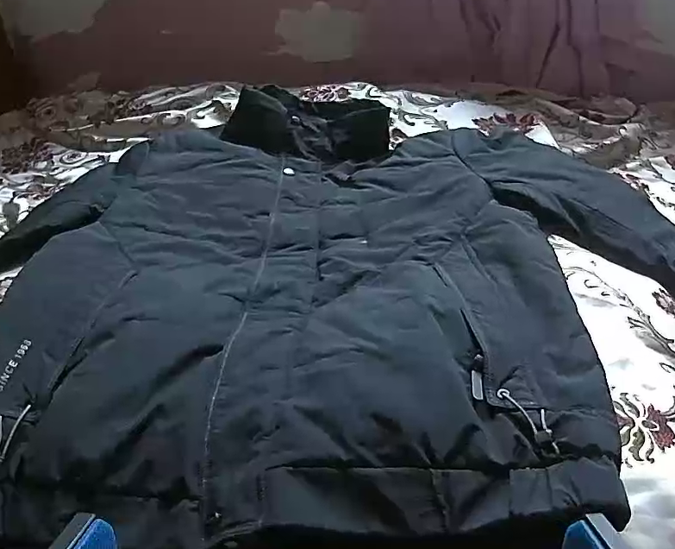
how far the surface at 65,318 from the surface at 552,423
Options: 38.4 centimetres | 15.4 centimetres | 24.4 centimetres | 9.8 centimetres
38.4 centimetres

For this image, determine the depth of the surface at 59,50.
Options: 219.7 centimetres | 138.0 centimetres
138.0 centimetres

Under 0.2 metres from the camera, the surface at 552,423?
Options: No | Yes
No

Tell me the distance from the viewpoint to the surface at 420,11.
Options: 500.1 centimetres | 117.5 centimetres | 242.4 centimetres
117.5 centimetres

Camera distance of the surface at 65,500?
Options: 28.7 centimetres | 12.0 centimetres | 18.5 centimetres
28.7 centimetres

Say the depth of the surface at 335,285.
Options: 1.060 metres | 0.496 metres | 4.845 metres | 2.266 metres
0.496 metres

